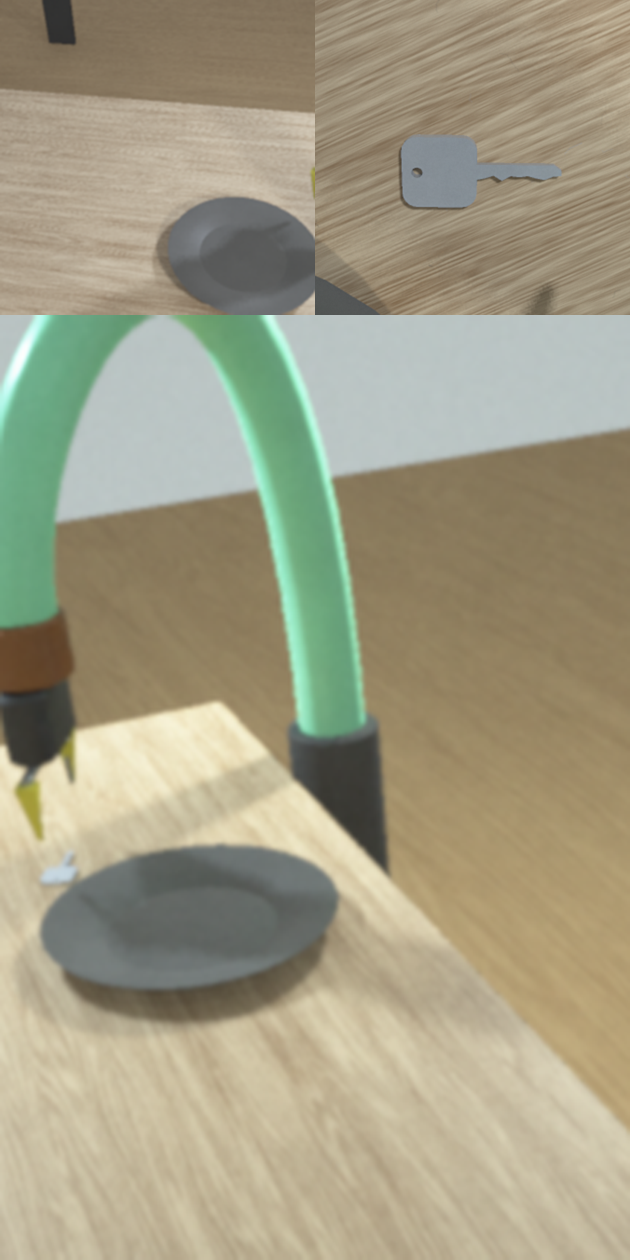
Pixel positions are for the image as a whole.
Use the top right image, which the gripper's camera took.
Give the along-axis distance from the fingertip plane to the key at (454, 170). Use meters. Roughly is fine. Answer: approximately 0.05 m
